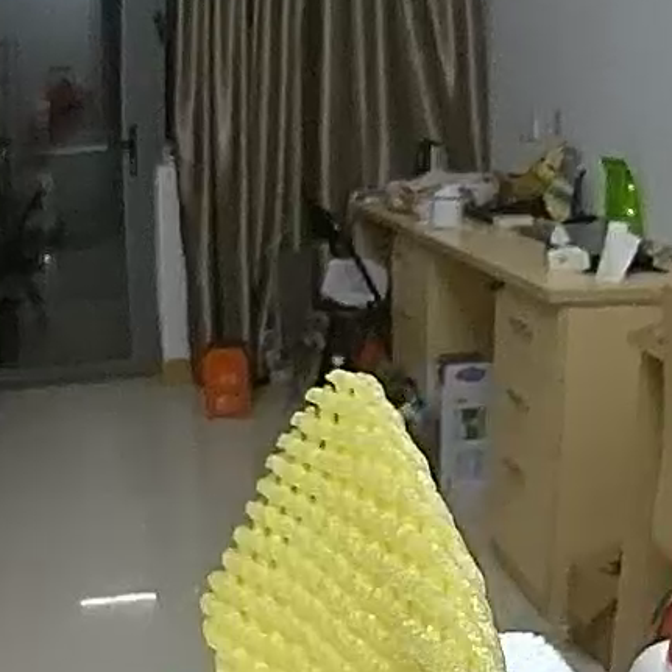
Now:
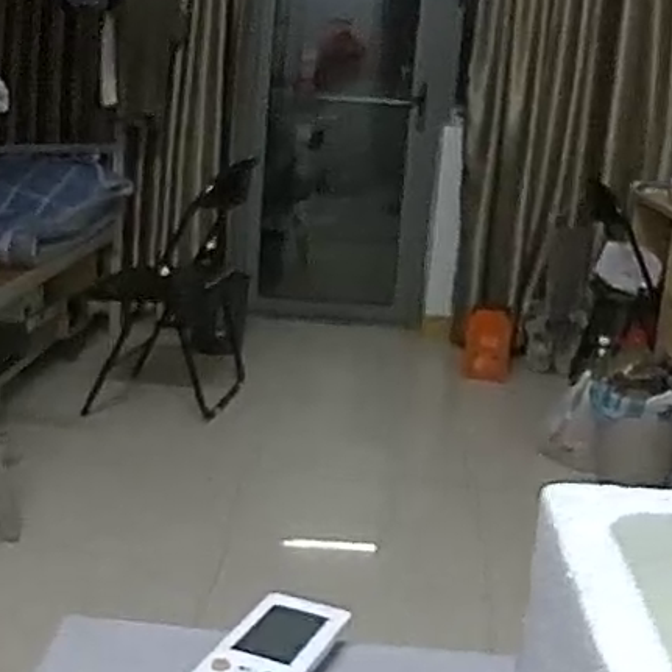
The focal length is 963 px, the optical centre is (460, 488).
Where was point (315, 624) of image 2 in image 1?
out of view
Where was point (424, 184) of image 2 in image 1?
[145, 229]
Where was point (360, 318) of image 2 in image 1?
[101, 375]
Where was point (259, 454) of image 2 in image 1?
[11, 537]
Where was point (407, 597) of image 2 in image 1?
[171, 664]
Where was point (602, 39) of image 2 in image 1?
[305, 54]
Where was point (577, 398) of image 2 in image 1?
hidden
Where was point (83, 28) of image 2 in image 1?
out of view
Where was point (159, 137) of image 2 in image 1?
out of view
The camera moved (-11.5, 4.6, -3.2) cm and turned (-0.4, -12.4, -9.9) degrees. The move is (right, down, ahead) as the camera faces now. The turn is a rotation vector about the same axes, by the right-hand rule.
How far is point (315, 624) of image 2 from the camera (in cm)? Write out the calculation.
Match in image 1: out of view, so can't triangulate
Depth by eye ≈ 48.7 cm
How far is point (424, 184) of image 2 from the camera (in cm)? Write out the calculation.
Match in image 1: (145, 229)
Lens distortion: too large to triangulate
Depth by eye ≈ 374.4 cm
